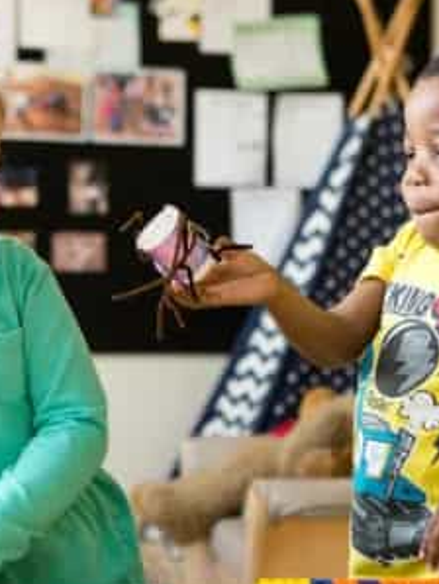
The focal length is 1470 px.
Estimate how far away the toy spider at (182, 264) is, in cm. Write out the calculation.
Endpoints: (240, 243), (159, 338)
Physical span ≈ 11.0 cm
Span in pixels = √((240 - 159)² + (338 - 243)²) = 125 px
Depth = focal length × physical span / span in pixels = 1470 × 11.0 / 125 = 129.4 cm
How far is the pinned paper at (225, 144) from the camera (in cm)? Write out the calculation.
Endpoints: (229, 89), (229, 187)
Physical span ≈ 28.0 cm
Span in pixels = 187 - 89 = 98 px
Depth = focal length × physical span / span in pixels = 1470 × 28.0 / 98 = 420.0 cm
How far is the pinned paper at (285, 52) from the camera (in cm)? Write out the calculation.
Endpoints: (230, 52), (324, 52)
Physical span ≈ 26.6 cm
Span in pixels = 324 - 230 = 94 px
Depth = focal length × physical span / span in pixels = 1470 × 26.6 / 94 = 416.0 cm
